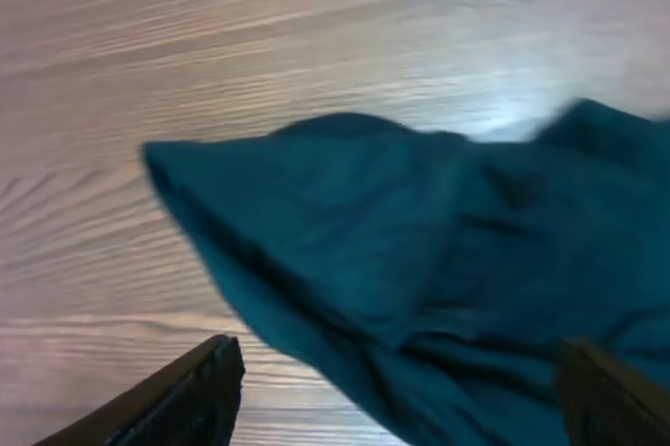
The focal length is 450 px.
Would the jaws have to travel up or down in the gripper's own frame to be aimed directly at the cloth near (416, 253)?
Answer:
down
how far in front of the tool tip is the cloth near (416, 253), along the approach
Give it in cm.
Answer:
approx. 18.6 cm
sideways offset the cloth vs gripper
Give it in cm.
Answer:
right by 1.1 cm
